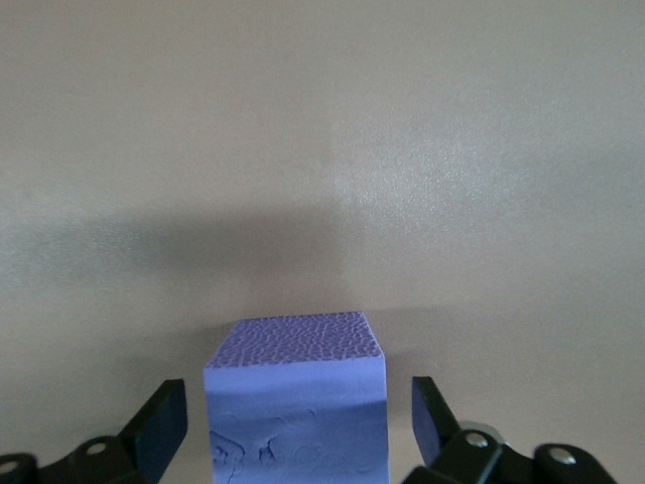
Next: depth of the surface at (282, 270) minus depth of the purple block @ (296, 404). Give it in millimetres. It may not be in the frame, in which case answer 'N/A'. Approximately 55 mm
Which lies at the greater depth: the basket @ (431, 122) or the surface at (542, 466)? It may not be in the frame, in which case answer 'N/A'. N/A
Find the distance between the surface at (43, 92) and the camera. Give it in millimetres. Approximately 177 mm
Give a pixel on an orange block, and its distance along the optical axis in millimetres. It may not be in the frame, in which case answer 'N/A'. N/A
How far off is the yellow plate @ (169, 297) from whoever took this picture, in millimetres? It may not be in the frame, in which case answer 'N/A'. N/A
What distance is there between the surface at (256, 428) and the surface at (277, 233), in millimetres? Approximately 86 mm
